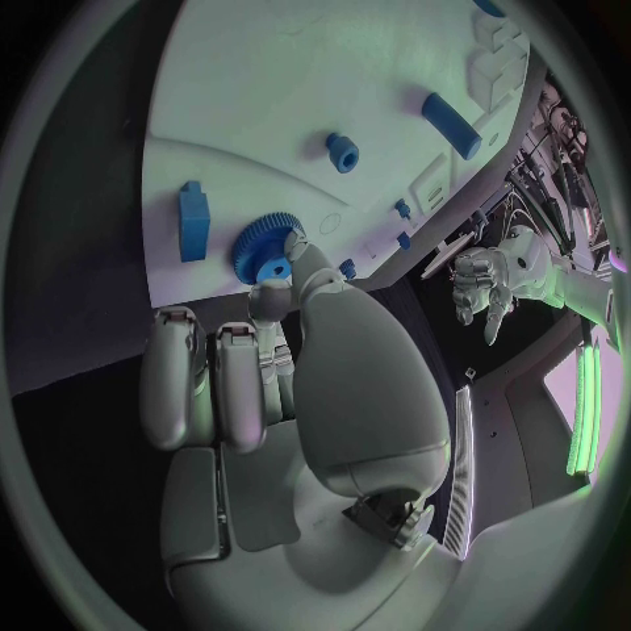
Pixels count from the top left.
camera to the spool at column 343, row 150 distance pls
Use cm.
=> 6.7 cm.
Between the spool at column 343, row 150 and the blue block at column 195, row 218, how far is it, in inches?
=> 2.7 in.
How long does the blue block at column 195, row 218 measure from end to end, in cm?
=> 3.1 cm.
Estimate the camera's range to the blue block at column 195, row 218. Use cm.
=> 5.8 cm.
